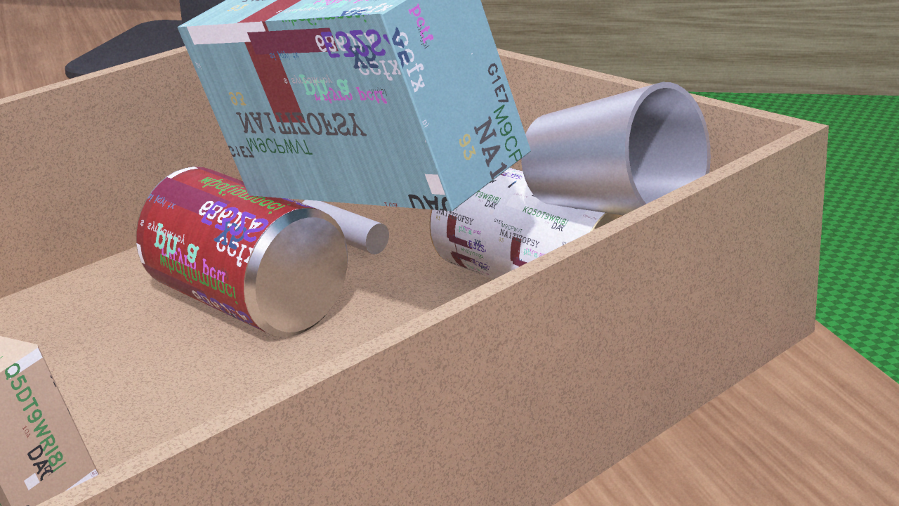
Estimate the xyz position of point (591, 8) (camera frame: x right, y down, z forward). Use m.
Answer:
(0.299, -0.515, 3.069)

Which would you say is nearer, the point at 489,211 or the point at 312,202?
the point at 489,211

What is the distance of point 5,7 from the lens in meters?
1.531

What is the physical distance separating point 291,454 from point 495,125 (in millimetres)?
241

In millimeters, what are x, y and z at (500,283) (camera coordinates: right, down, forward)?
(21, 13, 598)

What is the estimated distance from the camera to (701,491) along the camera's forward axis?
2.186ft

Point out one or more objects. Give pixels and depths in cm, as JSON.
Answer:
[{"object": "can", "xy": [242, 250], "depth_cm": 78.2}, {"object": "cup", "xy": [598, 155], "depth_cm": 73.6}]

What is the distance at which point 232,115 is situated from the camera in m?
0.782

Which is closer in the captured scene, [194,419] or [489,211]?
[194,419]

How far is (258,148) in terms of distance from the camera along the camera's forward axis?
2.566ft

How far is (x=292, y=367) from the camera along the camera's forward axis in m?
0.784

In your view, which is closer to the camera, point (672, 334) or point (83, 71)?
point (672, 334)

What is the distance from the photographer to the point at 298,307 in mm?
806

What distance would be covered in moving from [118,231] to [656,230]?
404 millimetres

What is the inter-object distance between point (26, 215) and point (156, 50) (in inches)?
18.82

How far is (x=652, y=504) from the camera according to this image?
65.9 cm

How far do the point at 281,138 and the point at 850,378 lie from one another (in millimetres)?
321

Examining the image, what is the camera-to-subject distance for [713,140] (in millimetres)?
796
